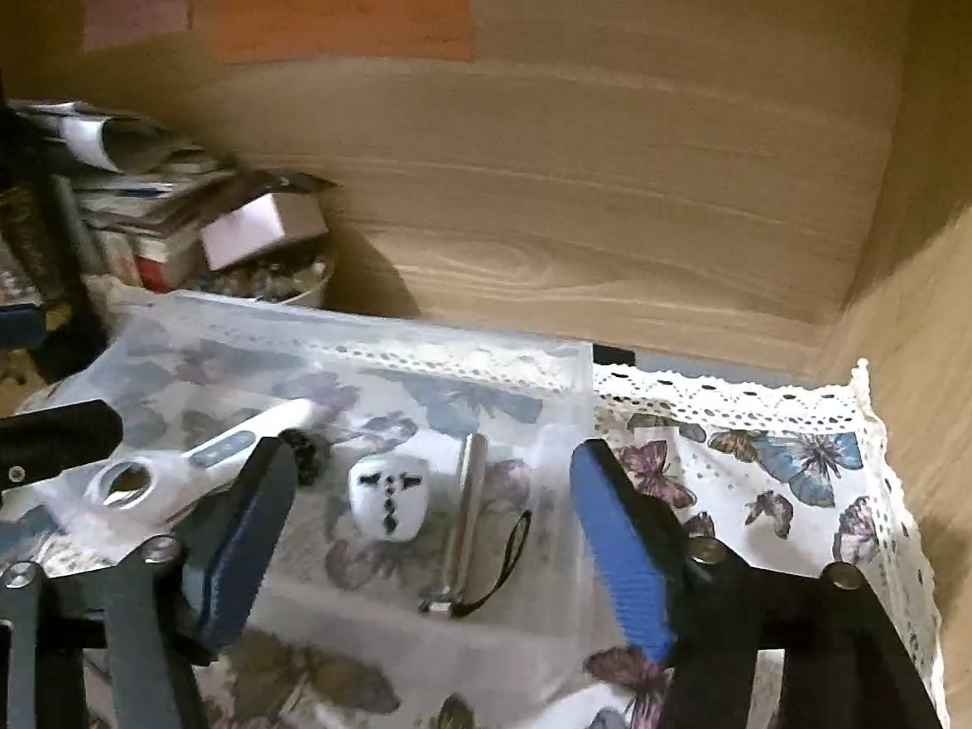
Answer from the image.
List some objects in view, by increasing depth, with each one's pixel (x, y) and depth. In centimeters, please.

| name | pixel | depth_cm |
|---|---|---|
| silver metal tube | [449, 592] | 20.5 |
| white plastic handheld tool | [150, 487] | 21.3 |
| small white box | [271, 220] | 33.9 |
| clear plastic bin | [185, 369] | 33.9 |

